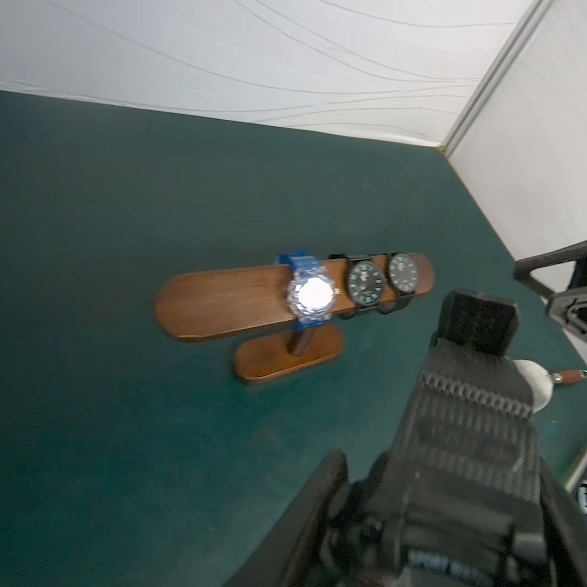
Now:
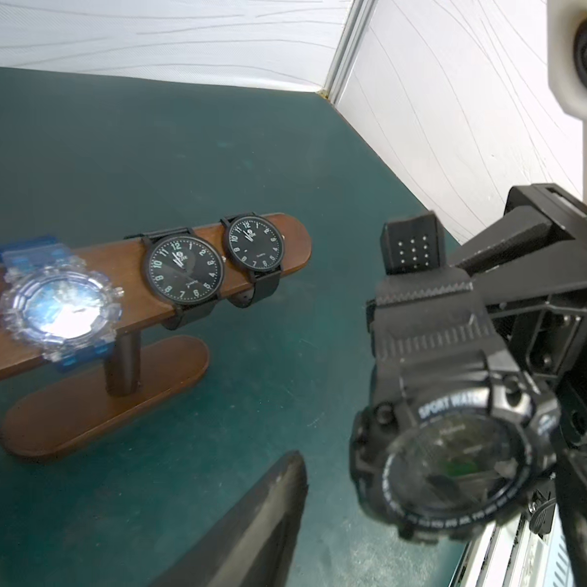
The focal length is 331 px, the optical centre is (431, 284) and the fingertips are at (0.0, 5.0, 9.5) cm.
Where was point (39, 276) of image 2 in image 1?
[308, 274]
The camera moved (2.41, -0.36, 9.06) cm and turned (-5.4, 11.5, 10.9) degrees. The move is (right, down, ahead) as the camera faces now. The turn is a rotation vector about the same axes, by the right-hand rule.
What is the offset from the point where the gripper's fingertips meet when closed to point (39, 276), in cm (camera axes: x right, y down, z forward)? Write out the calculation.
In image 1: (308, 274)
Lens distortion: small
Corrected for the turn = (308, 274) rotated by (5.4, -11.5, -10.9) degrees = (222, 273)
Shift in x = 222 − 39 = 183 px
Pixels from centre = 222 − 431 = -209 px
Depth = (focal length × move right − pixels from centre × move ahead) / shift = (331 × 2.41 − (-209) × 9.06) / 183 = (797.71 − (-1893.54)) / 183 = 2691.25 / 183 = 14.7 cm
Right of the camera = (x − centre x) × depth / focal length = (39 − 431) × 14.7 / 331 = -17.4 cm
Down from the camera = (y − centre y) × depth / focal length = (276 − 284) × 14.7 / 331 = -0.4 cm
Offset = (right, down, depth) − fingertips = (-17.4, -0.4, 14.7) − (0.0, 5.0, 9.5) = (-17.4, -5.4, 5.2) cm
Between the fingers? no
